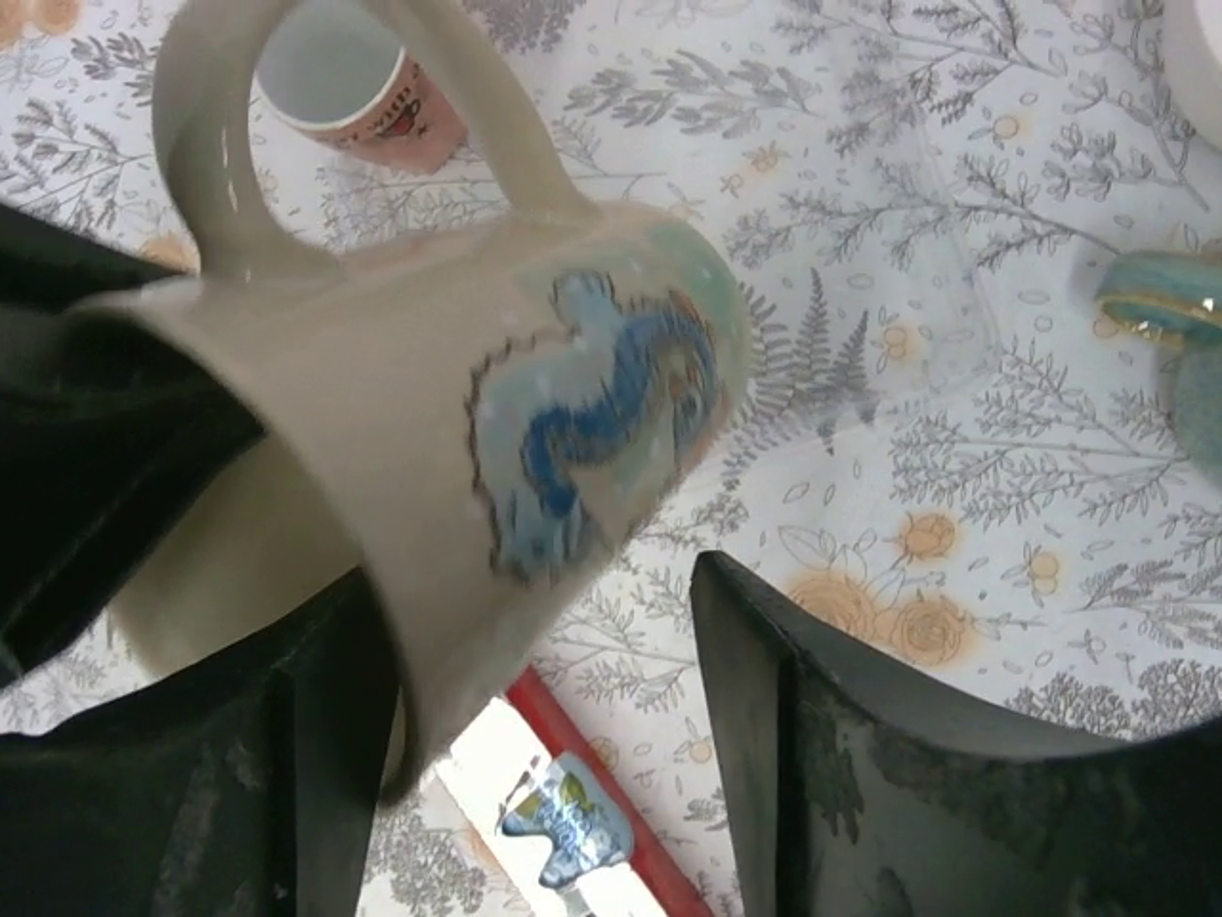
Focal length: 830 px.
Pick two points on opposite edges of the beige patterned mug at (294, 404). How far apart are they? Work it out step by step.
True size ≈ 12.7 cm
Opposite edges: (115, 616), (537, 120)
Apparent size = √((537 - 115)² + (616 - 120)²) = 651 px
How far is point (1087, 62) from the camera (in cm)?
32.6
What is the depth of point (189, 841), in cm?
6.2
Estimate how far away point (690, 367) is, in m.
0.171
